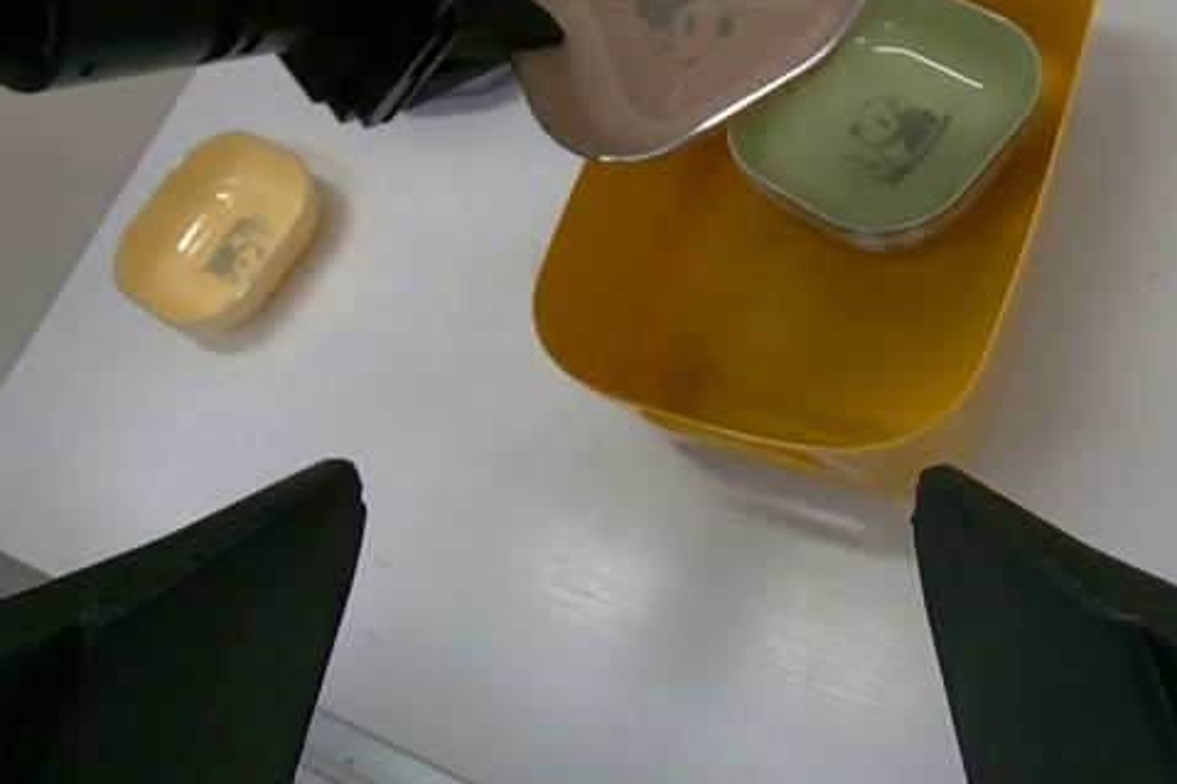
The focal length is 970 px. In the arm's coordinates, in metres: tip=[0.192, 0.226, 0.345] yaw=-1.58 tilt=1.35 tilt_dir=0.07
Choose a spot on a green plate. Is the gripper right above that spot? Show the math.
Green plate: at (880, 143)
Spot straight below the gripper: (921, 724)
Error right in the image ≈ 0.015 m, ignoring height (the point only appears left of the landing spot because of the viewpoint)
Error up in the image ≈ 0.297 m
Image right, in the arm's axes = (cos(yaw), sin(yaw)) = (cos(-1.58), sin(-1.58)) = (-0.009, -1.000)
Image up, in the arm's axes = (-sin(yaw), cos(yaw)) = (1.000, -0.009)
Move = error right · image right + error up · image up = 0.015 · (-0.009, -1.000) + 0.297 · (1.000, -0.009) = (0.297, -0.018) m
New position = tip + move = (0.192, 0.226) + (0.297, -0.018) = (0.489, 0.208) m
Length of the move = √(0.297² + (-0.018)²) = 0.298 m
Lined up (within 0.02 m)? 0.298 ≥ 0.02, so no
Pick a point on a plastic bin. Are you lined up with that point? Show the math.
Plastic bin: at (765, 340)
Spot straight below the gripper: (921, 724)
Error right in the image ≈ -0.060 m
Error up in the image ≈ 0.199 m
Image right, in the arm's axes = (cos(yaw), sin(yaw)) = (cos(-1.58), sin(-1.58)) = (-0.009, -1.000)
Image up, in the arm's axes = (-sin(yaw), cos(yaw)) = (1.000, -0.009)
Move = error right · image right + error up · image up = -0.060 · (-0.009, -1.000) + 0.199 · (1.000, -0.009) = (0.200, 0.058) m
New position = tip + move = (0.192, 0.226) + (0.200, 0.058) = (0.392, 0.284) m
Length of the move = √(0.200² + 0.058²) = 0.208 m
Lined up (within 0.02 m)? 0.208 ≥ 0.02, so no
